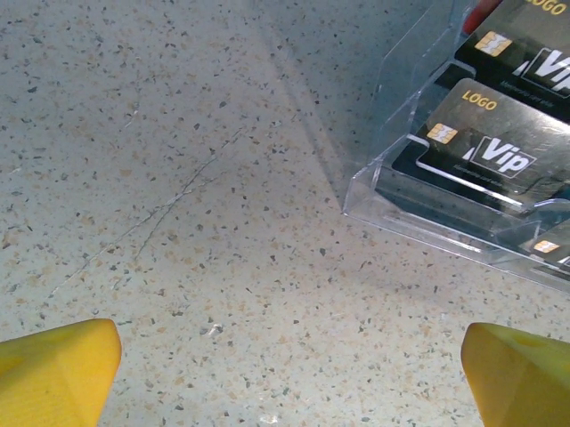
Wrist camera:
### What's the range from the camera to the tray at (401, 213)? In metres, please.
0.20

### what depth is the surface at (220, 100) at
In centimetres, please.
19

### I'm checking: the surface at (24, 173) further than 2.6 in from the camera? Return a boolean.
True

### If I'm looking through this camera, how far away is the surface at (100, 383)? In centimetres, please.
9

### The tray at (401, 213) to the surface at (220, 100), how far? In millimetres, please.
122

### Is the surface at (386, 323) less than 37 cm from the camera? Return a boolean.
True

